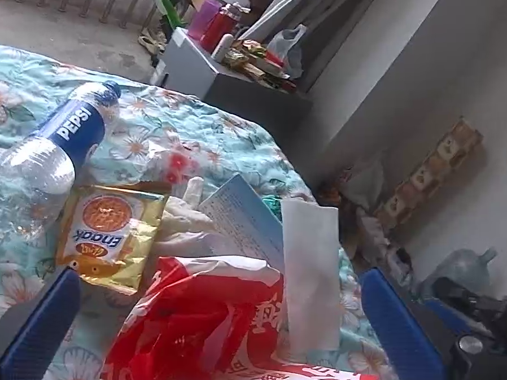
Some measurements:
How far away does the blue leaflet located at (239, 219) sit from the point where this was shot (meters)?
Around 0.348 meters
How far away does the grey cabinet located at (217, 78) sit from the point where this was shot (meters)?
Around 1.100 meters
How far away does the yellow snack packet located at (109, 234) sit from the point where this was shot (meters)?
Around 0.269 meters
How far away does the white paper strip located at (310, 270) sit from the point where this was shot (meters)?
Around 0.315 meters
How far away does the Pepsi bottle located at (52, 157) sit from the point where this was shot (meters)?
Around 0.259 meters
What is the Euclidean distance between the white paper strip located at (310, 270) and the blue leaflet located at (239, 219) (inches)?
Around 3.4 inches
